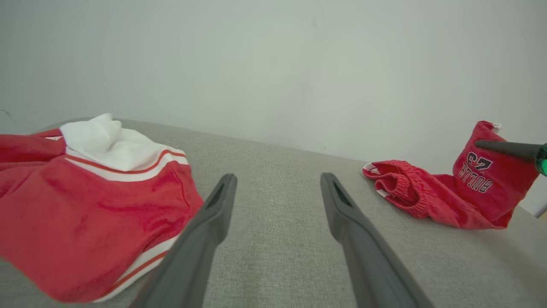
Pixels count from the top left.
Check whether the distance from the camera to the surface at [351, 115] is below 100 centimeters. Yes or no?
Yes.
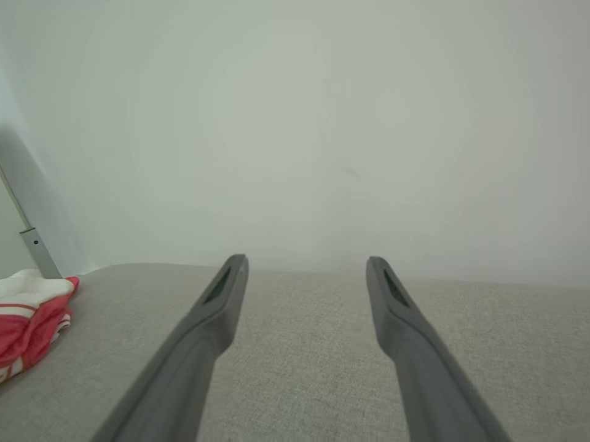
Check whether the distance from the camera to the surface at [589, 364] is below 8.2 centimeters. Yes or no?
No.
